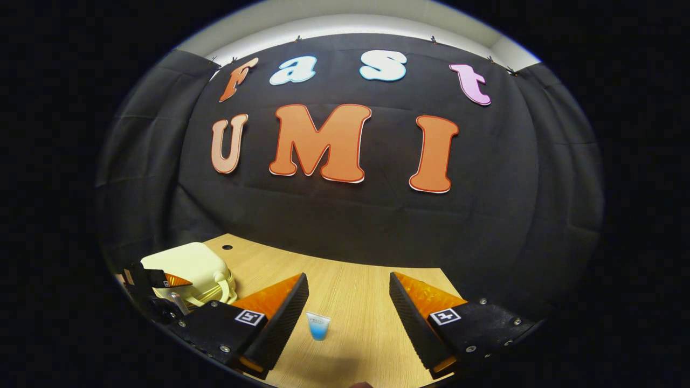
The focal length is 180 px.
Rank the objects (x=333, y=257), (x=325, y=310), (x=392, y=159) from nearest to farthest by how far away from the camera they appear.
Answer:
(x=325, y=310)
(x=392, y=159)
(x=333, y=257)

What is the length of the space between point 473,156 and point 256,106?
0.905 metres

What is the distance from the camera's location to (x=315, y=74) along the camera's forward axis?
0.527m

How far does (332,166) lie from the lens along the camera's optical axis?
1.874 feet

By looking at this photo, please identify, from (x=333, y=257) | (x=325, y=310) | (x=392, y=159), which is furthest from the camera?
(x=333, y=257)

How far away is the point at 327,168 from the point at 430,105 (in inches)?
17.78

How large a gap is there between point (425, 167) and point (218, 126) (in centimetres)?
98.2

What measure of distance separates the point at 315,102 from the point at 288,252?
2.321 ft

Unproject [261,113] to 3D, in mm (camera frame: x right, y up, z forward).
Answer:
(-363, 409, 588)

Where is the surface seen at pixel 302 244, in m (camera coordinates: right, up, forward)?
(-0.185, -0.221, 0.682)

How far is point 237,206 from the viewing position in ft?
2.239

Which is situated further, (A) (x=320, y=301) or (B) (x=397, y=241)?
(B) (x=397, y=241)

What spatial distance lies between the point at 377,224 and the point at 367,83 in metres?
0.592

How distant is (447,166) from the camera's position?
50.7 centimetres

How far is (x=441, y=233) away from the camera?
0.566m

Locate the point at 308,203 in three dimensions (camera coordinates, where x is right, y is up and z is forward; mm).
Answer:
(-141, -24, 621)

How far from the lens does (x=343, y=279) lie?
551 mm

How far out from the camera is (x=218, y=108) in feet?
2.041

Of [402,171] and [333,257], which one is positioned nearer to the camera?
[402,171]

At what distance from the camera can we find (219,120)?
0.629 metres

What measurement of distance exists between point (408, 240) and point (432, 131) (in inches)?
17.62

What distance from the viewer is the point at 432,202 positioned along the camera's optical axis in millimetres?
546
